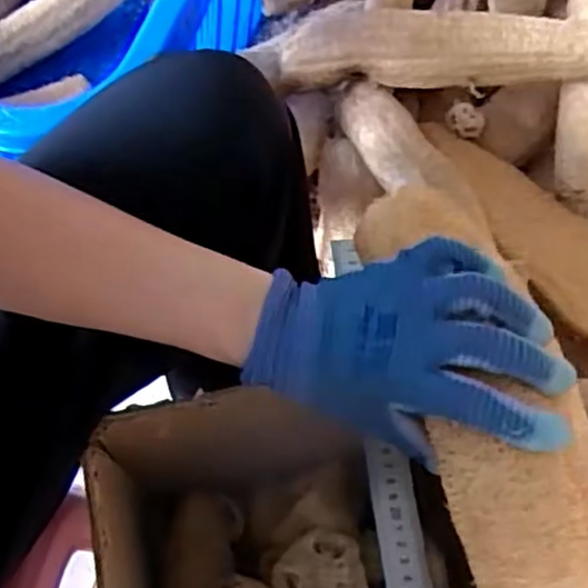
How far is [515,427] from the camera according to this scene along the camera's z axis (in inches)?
14.18

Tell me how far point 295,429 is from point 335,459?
0.142 meters

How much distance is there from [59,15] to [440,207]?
68.8cm

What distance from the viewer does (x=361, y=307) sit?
1.309ft

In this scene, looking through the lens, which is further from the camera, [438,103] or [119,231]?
[438,103]

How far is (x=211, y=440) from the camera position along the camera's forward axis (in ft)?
2.005

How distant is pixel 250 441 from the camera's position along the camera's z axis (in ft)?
2.107

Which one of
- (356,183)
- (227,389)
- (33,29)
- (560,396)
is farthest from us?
(33,29)

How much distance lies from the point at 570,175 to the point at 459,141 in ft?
0.418

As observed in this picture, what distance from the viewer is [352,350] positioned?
15.32 inches

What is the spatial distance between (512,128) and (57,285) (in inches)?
23.51

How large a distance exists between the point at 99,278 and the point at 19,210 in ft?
0.177

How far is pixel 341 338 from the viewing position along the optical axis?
15.49 inches

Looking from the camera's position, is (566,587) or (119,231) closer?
(566,587)

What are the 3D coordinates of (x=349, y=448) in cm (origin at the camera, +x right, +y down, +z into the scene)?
(5.2, 14.5, 75.1)

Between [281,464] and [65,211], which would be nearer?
[65,211]

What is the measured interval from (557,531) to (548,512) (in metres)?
0.010

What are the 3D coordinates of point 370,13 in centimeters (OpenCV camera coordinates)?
(7.6, -28.0, 78.3)

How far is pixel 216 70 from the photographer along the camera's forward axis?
49.6cm

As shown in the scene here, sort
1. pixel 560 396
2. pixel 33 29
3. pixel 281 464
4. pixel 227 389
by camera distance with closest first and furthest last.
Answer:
pixel 560 396, pixel 227 389, pixel 281 464, pixel 33 29

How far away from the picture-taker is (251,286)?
0.422 meters

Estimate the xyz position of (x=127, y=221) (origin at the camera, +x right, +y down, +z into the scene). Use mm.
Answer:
(-90, -39, 418)

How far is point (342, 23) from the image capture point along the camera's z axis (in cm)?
79.3
